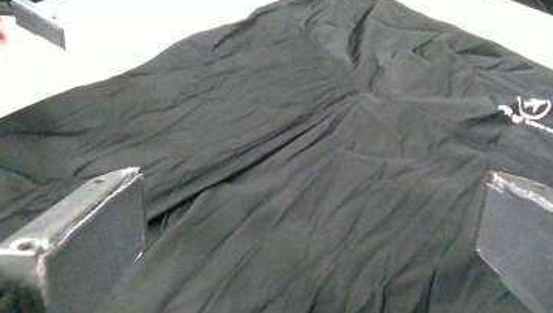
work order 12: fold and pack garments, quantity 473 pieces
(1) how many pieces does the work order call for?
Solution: the work order calls for 473 pieces.
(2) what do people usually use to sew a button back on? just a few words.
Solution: a needle and thread
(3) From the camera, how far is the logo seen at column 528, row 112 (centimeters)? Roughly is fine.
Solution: 25
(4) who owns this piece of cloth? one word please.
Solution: unknown
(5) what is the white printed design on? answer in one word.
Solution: fabric
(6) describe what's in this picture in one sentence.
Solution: a wrinkled black piece of fabric with a small white print on it is spread over a white surface, with gripper jaws showing at the edges.
